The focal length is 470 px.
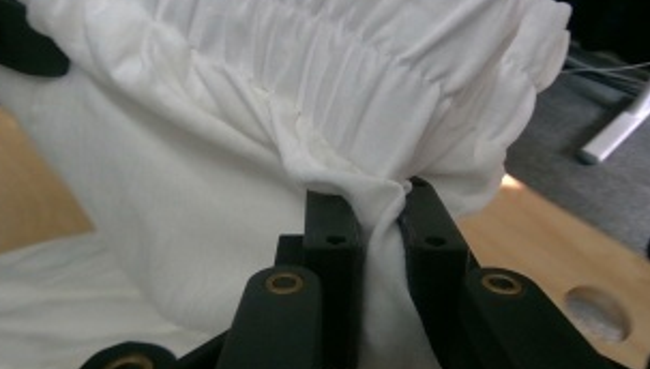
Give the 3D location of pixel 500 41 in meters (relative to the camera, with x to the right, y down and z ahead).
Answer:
(0.034, -0.028, 0.091)

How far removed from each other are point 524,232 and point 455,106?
0.359 metres

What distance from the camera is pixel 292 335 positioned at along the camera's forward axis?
6.0 cm

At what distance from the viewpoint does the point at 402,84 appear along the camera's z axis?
9.2cm

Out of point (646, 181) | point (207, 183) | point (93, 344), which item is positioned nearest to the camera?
point (207, 183)

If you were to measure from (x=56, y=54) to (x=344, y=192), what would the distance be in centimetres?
8.6

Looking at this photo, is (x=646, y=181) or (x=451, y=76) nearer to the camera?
(x=451, y=76)

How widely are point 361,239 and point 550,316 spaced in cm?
3.6

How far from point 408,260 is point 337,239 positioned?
13mm

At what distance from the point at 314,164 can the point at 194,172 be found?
39 millimetres

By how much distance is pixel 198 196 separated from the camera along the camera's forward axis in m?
0.120

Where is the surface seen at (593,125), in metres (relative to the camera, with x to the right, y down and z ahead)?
(0.937, -0.206, 1.636)

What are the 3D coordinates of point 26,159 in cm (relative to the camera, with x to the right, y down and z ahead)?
(-28.2, -2.3, 43.3)

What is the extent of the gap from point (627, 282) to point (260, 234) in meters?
0.385

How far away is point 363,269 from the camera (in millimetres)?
87

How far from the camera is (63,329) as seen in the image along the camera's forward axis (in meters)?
0.300

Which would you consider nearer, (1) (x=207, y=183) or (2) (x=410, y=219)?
(2) (x=410, y=219)

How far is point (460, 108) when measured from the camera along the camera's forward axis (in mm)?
96

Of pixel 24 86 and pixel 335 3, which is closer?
pixel 335 3

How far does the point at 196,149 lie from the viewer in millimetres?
114

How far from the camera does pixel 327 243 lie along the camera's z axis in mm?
79

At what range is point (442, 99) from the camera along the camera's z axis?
3.65 inches

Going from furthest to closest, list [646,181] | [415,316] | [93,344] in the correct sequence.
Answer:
[646,181], [93,344], [415,316]
